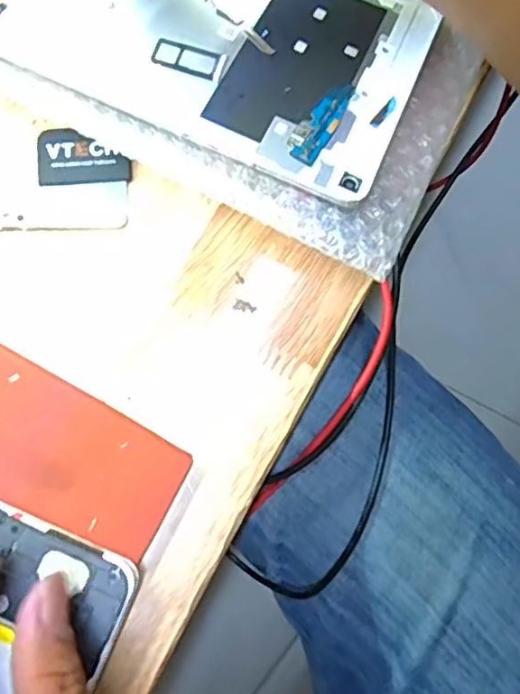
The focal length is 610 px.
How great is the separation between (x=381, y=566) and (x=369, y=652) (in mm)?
66

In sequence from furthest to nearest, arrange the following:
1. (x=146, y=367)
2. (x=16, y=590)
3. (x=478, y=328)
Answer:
1. (x=478, y=328)
2. (x=146, y=367)
3. (x=16, y=590)

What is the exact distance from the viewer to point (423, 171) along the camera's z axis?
253mm

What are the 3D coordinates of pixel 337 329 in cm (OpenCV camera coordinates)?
(3.2, -0.8, 25.4)

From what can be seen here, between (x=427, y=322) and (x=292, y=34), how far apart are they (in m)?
0.835

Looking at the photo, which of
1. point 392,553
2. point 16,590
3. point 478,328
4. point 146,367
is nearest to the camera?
point 16,590

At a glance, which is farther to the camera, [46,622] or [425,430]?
[425,430]

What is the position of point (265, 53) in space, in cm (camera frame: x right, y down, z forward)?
(0.3, -12.9, 25.9)

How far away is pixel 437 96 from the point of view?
26.5 centimetres

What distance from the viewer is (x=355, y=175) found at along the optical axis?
0.243m

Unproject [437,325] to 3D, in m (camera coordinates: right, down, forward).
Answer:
(0.300, -0.039, 1.047)

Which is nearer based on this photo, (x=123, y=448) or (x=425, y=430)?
(x=123, y=448)

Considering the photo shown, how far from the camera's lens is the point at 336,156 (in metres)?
0.245

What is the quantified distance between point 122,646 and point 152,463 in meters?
0.064

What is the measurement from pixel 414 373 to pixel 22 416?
19.8 cm

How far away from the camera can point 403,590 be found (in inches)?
12.01

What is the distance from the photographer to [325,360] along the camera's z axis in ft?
0.825

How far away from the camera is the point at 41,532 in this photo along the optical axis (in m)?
0.221

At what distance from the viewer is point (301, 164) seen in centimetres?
24.2

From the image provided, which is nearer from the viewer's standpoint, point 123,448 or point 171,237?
point 123,448

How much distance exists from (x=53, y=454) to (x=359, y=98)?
0.191m

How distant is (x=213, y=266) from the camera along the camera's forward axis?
257 mm
